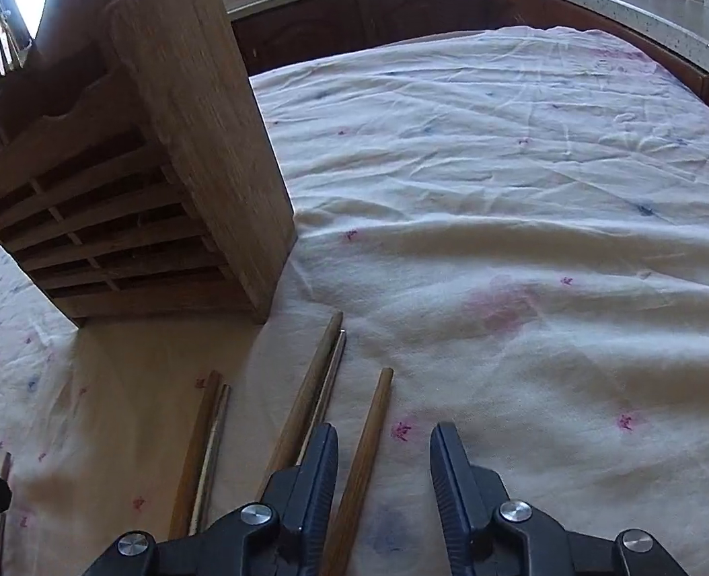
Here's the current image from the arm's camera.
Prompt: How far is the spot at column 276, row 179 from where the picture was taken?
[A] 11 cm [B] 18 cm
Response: [B]

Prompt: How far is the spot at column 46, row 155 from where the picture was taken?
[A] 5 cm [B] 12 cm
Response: [B]

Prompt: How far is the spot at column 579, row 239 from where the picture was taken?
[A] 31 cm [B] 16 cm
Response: [B]

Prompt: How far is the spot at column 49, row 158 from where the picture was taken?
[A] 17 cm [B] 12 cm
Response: [B]

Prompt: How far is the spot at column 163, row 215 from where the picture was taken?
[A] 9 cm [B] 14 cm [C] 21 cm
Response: [B]

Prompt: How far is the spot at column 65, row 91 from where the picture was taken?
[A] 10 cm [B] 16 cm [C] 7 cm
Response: [A]

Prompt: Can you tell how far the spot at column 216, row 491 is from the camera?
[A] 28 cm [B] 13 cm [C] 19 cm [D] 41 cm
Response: [B]

